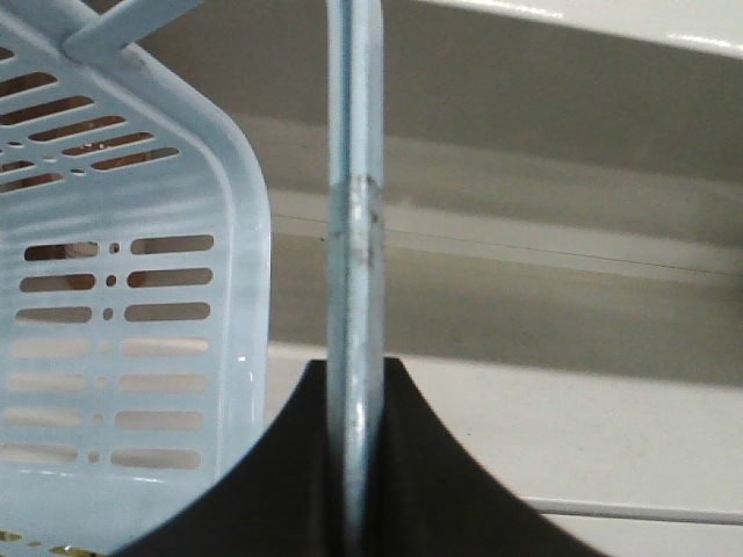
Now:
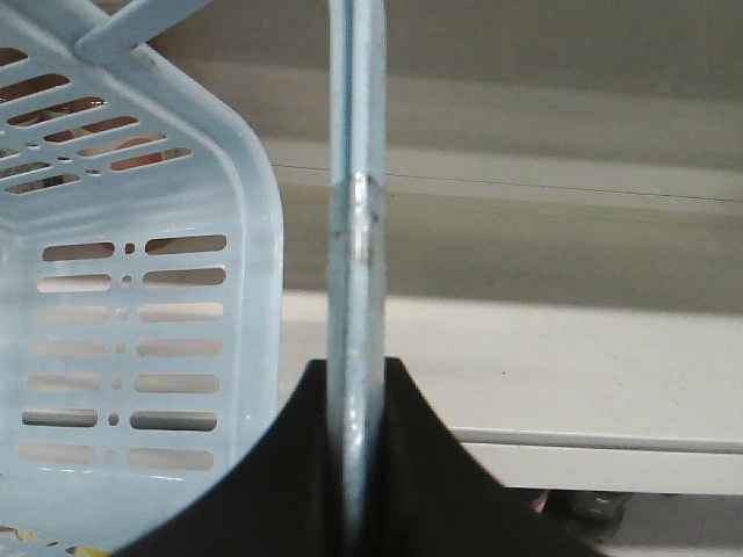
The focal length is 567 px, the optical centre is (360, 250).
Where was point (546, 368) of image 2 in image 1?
[508, 429]
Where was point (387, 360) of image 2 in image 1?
on the gripper
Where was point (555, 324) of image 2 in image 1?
[519, 385]
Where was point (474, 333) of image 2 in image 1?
[440, 390]
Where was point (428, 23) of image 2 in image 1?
[411, 88]
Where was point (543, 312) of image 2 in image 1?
[509, 372]
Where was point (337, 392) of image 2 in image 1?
on the gripper
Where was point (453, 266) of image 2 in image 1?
[423, 321]
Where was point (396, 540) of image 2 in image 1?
on the gripper
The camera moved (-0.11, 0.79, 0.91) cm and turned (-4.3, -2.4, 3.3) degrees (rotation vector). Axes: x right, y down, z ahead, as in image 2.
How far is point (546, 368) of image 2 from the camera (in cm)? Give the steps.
In image 1: (508, 429)
Lens distortion: small
With the camera's turn undone = (508, 429) rotated by (4.3, 2.4, -3.3) degrees = (539, 376)
Shift in y = 376 - 368 = 8 px, too small to triangulate
Estimated depth ≈ 39.4 cm
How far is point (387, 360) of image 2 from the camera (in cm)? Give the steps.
In image 1: it moves with the camera, so can't triangulate
Estimated depth ≈ 11.3 cm
